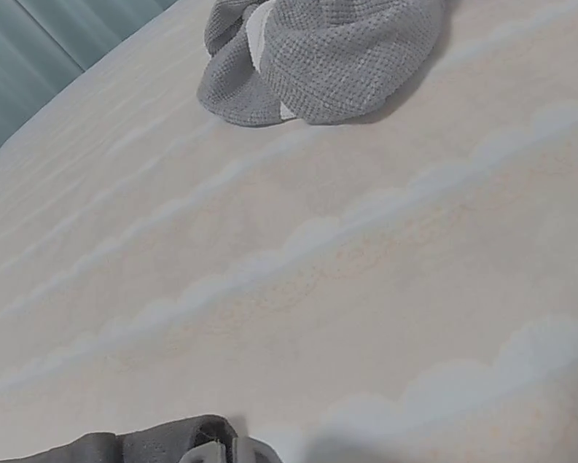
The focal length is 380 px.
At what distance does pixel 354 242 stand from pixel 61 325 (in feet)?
0.621

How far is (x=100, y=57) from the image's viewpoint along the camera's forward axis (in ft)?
4.330

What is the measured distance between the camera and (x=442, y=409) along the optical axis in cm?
9.7

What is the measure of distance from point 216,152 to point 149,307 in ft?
0.373

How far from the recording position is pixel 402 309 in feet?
0.400

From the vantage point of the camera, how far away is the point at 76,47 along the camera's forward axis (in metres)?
1.267

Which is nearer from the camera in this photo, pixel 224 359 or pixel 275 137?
pixel 224 359

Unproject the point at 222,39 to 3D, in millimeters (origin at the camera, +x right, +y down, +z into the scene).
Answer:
(-56, -178, 326)

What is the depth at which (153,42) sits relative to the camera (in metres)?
0.664

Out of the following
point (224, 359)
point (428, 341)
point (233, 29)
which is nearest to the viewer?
point (428, 341)

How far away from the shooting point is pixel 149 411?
13.9 centimetres

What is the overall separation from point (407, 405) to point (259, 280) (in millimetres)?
79

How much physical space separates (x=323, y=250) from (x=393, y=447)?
0.256 feet

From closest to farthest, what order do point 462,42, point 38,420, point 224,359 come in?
1. point 224,359
2. point 38,420
3. point 462,42

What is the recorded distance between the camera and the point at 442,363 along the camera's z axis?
4.15 inches

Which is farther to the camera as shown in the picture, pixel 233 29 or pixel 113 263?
pixel 233 29

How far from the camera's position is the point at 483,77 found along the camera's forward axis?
0.171 metres

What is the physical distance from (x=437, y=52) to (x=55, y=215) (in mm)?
355

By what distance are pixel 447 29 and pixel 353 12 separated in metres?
0.073

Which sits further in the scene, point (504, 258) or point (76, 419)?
point (76, 419)

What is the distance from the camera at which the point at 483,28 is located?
19.5cm

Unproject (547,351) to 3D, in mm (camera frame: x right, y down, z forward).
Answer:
(72, 32, 93)

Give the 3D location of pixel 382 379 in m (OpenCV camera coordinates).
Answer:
(0.029, 0.044, 0.110)
